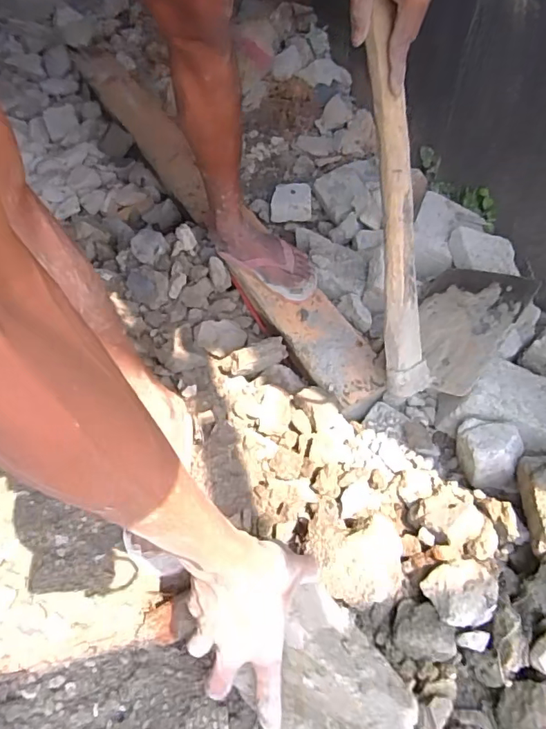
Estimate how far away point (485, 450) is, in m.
0.69
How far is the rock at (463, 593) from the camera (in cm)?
54.0
